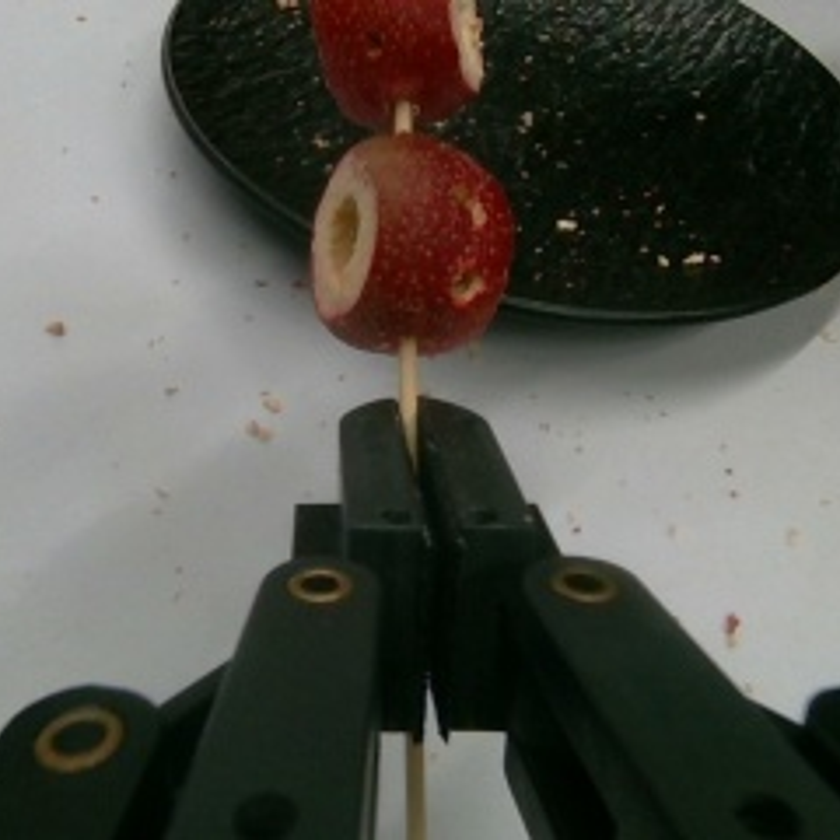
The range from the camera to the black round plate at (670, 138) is 0.23 m.
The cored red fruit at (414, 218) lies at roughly 0.09 m from the camera.
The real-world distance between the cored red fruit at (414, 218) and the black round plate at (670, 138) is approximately 0.18 m.
